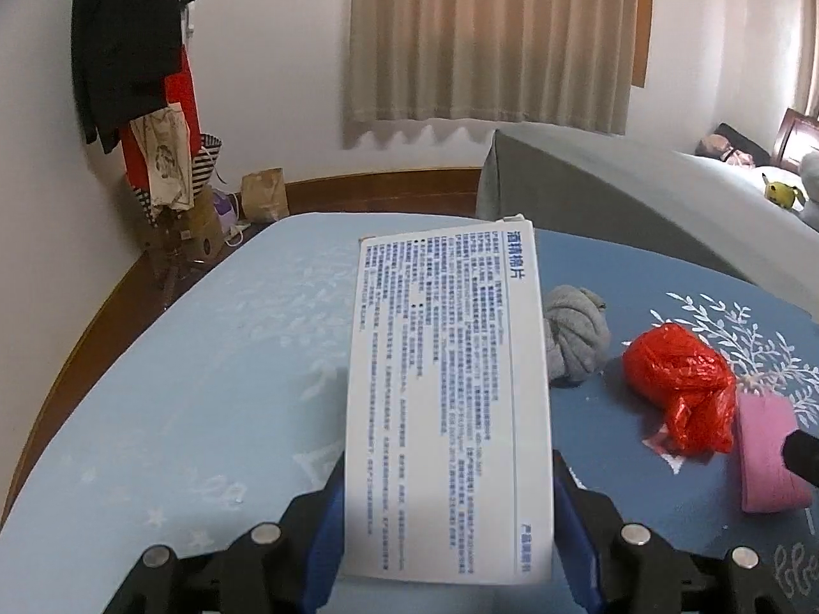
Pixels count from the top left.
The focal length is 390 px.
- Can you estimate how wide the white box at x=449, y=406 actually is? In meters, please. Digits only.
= 0.052
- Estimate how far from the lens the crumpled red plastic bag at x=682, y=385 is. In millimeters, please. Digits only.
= 161
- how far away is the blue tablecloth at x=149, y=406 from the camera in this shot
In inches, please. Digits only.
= 6.9
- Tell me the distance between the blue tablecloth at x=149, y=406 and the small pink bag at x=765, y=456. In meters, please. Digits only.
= 0.328
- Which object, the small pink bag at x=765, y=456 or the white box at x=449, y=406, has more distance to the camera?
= small pink bag
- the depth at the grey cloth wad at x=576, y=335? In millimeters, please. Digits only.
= 182
